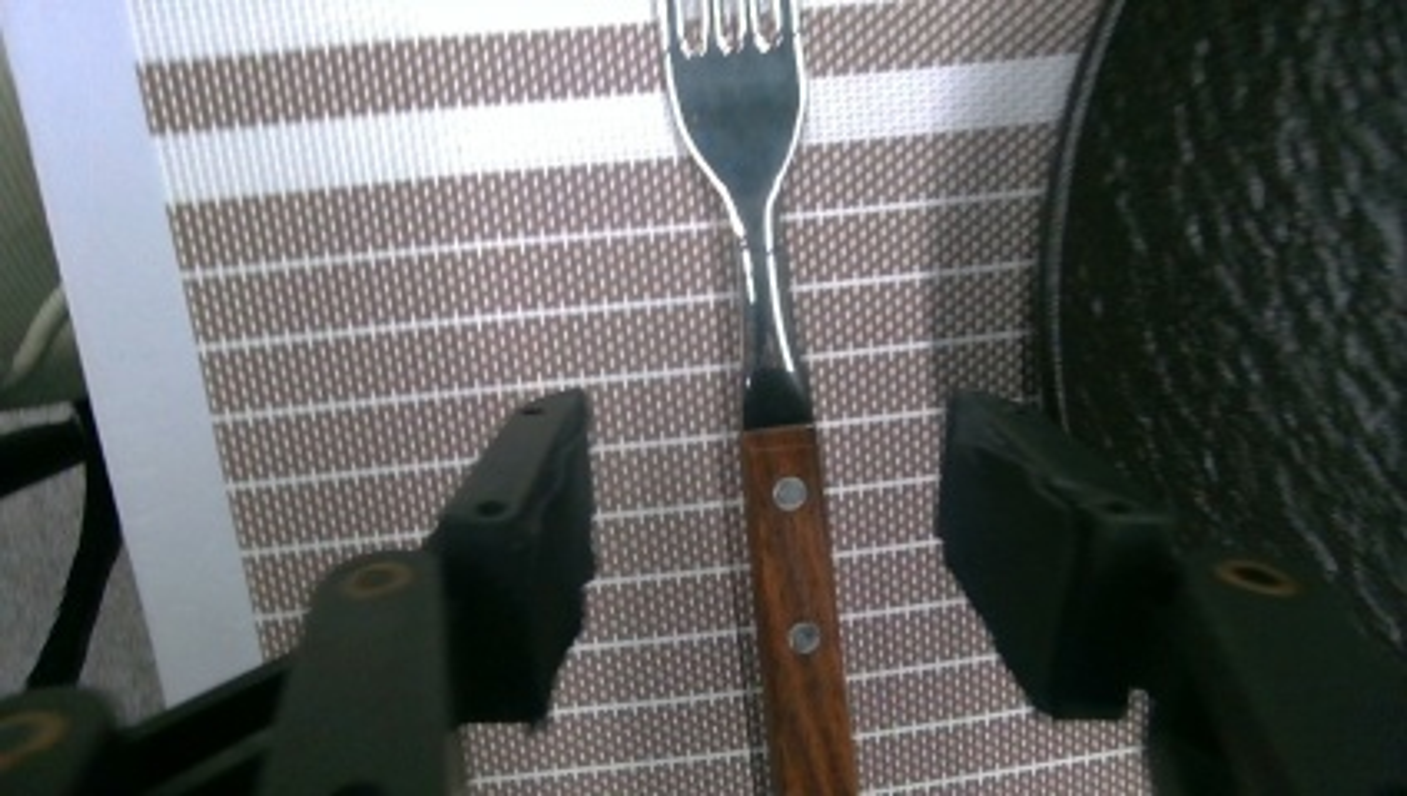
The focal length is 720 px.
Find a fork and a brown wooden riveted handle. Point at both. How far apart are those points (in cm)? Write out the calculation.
Fork: pixel (735, 77), depth ≈ 12.4 cm
Brown wooden riveted handle: pixel (788, 535), depth ≈ 13.1 cm
Offset in the image plane ≈ 8.1 cm
Depth offset = 13.1 − 12.4 = 0.7 cm
Straight-line distance = √(offset in the image plane² + depth offset²) = √(8.1² + 0.7²) = 8.1 cm
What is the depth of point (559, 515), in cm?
8.0
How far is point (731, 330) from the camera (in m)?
0.134
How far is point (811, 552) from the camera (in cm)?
13.1
